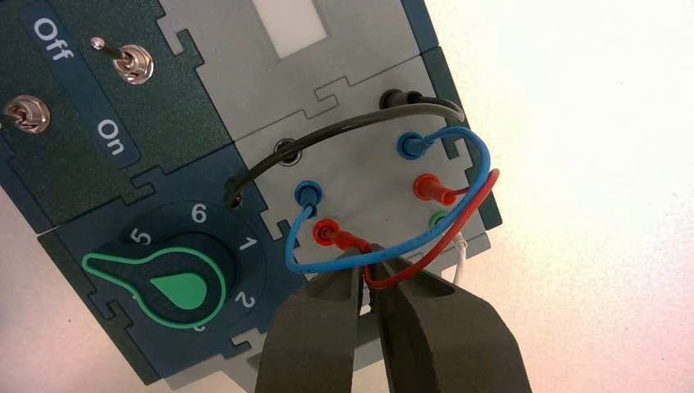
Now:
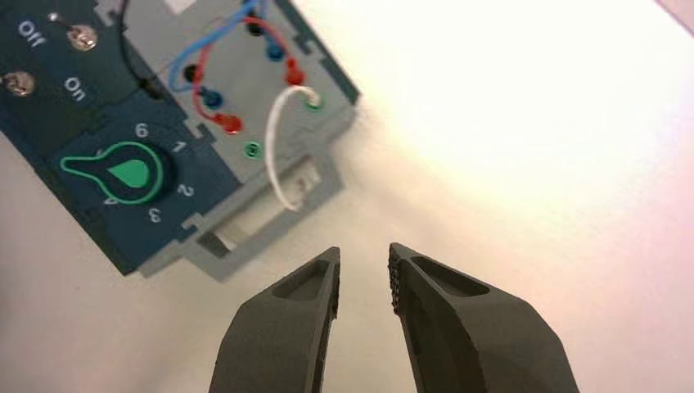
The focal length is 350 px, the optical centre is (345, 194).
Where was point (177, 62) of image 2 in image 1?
[267, 130]
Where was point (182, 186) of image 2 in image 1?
[243, 294]
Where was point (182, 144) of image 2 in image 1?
[254, 241]
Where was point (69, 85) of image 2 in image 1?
[102, 130]
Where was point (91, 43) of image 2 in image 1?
[145, 76]
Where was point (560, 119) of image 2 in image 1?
[679, 243]
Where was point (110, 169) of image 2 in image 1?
[152, 279]
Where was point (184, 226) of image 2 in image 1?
[235, 341]
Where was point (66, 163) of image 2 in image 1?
[90, 261]
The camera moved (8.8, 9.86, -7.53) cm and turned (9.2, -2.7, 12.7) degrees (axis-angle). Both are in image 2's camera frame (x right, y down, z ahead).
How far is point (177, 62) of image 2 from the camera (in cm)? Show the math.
Match in image 1: (267, 130)
Lens distortion: small
With the camera's turn undone = (267, 130) rotated by (-9.2, 2.7, -12.7) degrees = (279, 203)
Parallax in y = 203 - 62 = 141 px
Pixels from centre = 203 - 194 = 9 px
Depth = (focal length * move down - pixels from centre * move ahead) / parallax = (350 * 9.86 - 9 * (-7.53)) / 141 = (3451 - (-67.77)) / 141 = 3518.77 / 141 = 25.0 cm
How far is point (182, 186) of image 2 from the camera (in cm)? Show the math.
Match in image 1: (243, 294)
Lens distortion: small
With the camera's turn undone = (243, 294) rotated by (-9.2, 2.7, -12.7) degrees = (287, 376)
Parallax in y = 376 - 186 = 190 px
Pixels from centre = 376 - 194 = 182 px
Depth = (focal length * move down - pixels from centre * move ahead) / parallax = (350 * 9.86 - 182 * (-7.53)) / 190 = (3451 - (-1370.46)) / 190 = 4821.46 / 190 = 25.4 cm
